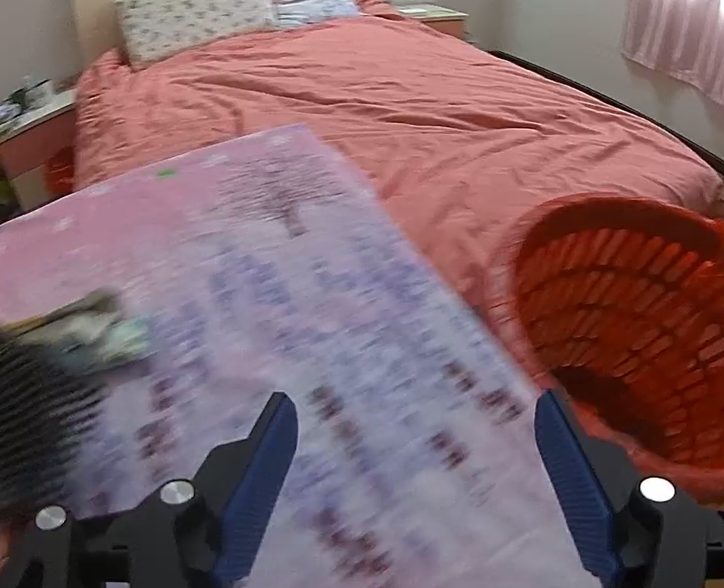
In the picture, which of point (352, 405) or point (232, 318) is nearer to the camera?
point (352, 405)

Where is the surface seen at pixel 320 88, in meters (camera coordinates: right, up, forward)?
(-0.128, 0.576, 1.214)

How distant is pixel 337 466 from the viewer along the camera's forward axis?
18.9 centimetres

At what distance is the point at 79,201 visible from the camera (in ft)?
1.180

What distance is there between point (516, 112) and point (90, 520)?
1181mm

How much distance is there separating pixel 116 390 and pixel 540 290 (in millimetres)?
332

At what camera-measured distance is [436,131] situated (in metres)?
0.986

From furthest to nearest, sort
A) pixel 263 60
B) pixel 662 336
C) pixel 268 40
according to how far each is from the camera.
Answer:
1. pixel 268 40
2. pixel 263 60
3. pixel 662 336

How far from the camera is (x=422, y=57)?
4.605 ft

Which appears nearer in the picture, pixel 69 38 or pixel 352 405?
pixel 352 405

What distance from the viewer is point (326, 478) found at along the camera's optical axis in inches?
7.32

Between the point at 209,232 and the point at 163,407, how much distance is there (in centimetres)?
14.0

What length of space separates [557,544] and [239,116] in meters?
1.161

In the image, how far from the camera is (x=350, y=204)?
12.88 inches

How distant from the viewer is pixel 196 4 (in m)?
1.553

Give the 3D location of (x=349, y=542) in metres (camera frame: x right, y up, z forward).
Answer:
(-0.007, -0.098, 0.165)

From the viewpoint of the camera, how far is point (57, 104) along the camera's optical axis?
144.5cm

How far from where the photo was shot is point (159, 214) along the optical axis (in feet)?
1.092

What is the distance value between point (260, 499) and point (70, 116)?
1.913 m

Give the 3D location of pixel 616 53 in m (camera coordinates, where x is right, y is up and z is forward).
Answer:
(1.387, 1.361, 2.048)

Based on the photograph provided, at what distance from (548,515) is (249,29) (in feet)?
6.586

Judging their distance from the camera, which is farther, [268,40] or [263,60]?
[268,40]

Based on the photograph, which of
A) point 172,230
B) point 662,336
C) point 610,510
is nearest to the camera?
point 610,510
